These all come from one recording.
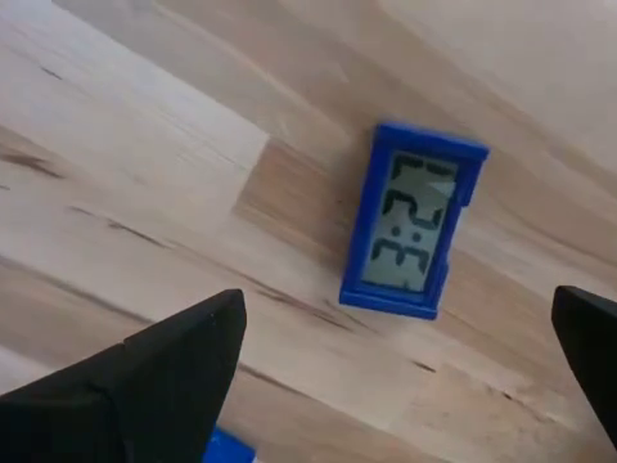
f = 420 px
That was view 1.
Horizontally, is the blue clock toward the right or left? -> right
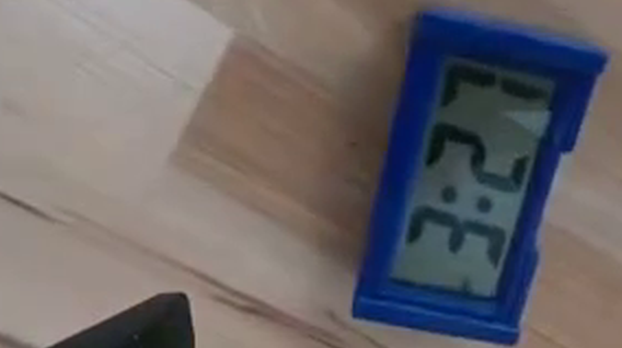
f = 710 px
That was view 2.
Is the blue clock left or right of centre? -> right
